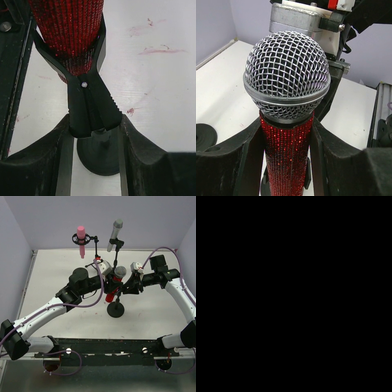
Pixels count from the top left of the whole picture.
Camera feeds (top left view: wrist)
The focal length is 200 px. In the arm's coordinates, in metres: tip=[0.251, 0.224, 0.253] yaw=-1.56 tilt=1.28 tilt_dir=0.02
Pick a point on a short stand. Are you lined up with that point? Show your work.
Short stand: pixel (99, 162)
Where the gripper would land if lowered vertically: (97, 119)
Offset right in the picture ≈ -0.008 m
Offset up in the picture ≈ -0.015 m
Picture right, in the arm's axes = (cos(yaw), sin(yaw)) = (cos(-1.56), sin(-1.56)) = (0.011, -1.000)
Picture up, in the arm's axes = (-sin(yaw), cos(yaw)) = (1.000, 0.011)
Move = offset right * picture right + offset up * picture up = -0.008 * (0.011, -1.000) + (-0.015) * (1.000, 0.011) = (-0.015, 0.008) m
Target = tip + move = (0.251, 0.224) + (-0.015, 0.008) = (0.236, 0.232) m
Length of the move = sqrt((-0.015)^2 + 0.008^2) = 0.017 m
Lined up (within 0.02 m)? 0.017 < 0.02, so yes
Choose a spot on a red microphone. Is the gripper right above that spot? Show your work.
Red microphone: pixel (68, 11)
Where the gripper would land if lowered vertically: (97, 119)
Offset right in the picture ≈ -0.010 m
Offset up in the picture ≈ 0.031 m
Picture right, in the arm's axes = (cos(yaw), sin(yaw)) = (cos(-1.56), sin(-1.56)) = (0.011, -1.000)
Picture up, in the arm's axes = (-sin(yaw), cos(yaw)) = (1.000, 0.011)
Move = offset right * picture right + offset up * picture up = -0.010 * (0.011, -1.000) + 0.031 * (1.000, 0.011) = (0.031, 0.010) m
Target = tip + move = (0.251, 0.224) + (0.031, 0.010) = (0.282, 0.234) m
Length of the move = sqrt(0.031^2 + 0.010^2) = 0.033 m
Lined up (within 0.02 m)? 0.033 >= 0.02, so no
